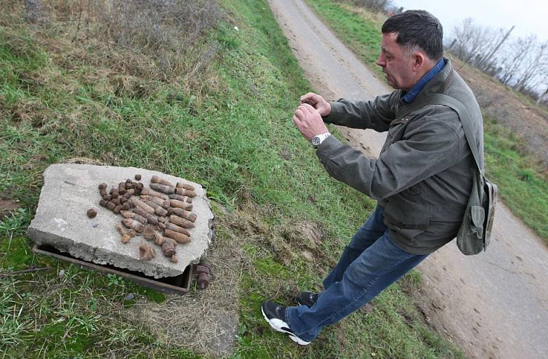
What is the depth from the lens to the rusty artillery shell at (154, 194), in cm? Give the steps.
Opposite edges: (140, 192), (168, 197)
Real span across the line of sight ≈ 23.7 cm
Span in pixels = √((168 - 140)² + (197 - 192)²) = 28 px
Focal length ≈ 350 px
Depth = focal length × real span / span in pixels = 350 × 23.7 / 28 = 296.2 cm
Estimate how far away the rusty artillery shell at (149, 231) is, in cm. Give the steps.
Opposite edges: (148, 224), (148, 241)
Real span across the line of sight ≈ 12.6 cm
Span in pixels = 241 - 224 = 17 px
Depth = focal length × real span / span in pixels = 350 × 12.6 / 17 = 259.4 cm
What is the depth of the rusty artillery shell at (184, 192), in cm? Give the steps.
Opposite edges: (175, 190), (197, 195)
Real span across the line of sight ≈ 20.0 cm
Span in pixels = √((197 - 175)² + (195 - 190)²) = 23 px
Depth = focal length × real span / span in pixels = 350 × 20.0 / 23 = 304.3 cm
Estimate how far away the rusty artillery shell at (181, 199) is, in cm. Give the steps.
Opposite edges: (168, 196), (191, 200)
Real span across the line of sight ≈ 20.3 cm
Span in pixels = √((191 - 168)² + (200 - 196)²) = 23 px
Depth = focal length × real span / span in pixels = 350 × 20.3 / 23 = 308.9 cm
